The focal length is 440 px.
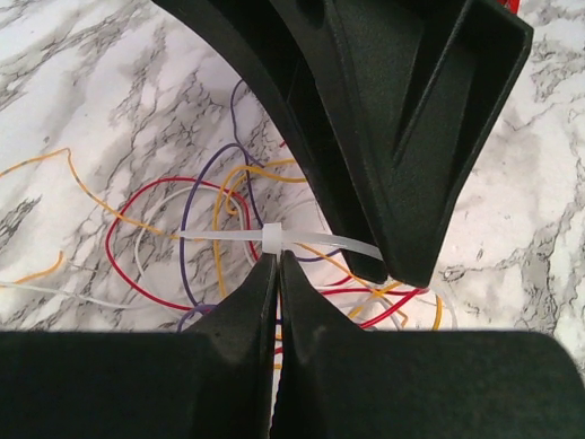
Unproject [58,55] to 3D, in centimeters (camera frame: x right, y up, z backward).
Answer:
(-20.6, 14.4, -37.7)

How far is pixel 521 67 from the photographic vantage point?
12.2 cm

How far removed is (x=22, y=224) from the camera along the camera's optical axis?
0.917 ft

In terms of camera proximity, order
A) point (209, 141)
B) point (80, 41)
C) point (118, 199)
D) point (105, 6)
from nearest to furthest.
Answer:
point (118, 199) → point (209, 141) → point (80, 41) → point (105, 6)

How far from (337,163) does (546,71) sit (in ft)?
0.825

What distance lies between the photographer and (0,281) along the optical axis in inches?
10.13

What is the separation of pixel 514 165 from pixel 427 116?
0.574 feet

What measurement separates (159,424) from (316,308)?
0.067m

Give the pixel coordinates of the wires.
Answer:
(215, 224)

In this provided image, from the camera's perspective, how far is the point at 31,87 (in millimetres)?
355

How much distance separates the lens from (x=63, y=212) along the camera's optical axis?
28.1cm

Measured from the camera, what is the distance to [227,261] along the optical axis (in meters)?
0.251

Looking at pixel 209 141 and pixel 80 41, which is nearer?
pixel 209 141

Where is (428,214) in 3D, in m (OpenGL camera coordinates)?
(0.038, 0.001, -0.124)

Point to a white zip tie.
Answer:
[273,238]

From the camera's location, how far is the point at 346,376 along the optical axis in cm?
3.2

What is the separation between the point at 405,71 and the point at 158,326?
18.1 cm

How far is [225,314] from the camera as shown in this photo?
3.63 inches

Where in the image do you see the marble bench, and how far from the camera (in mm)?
(556, 226), 245 mm

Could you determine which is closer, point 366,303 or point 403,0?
point 403,0
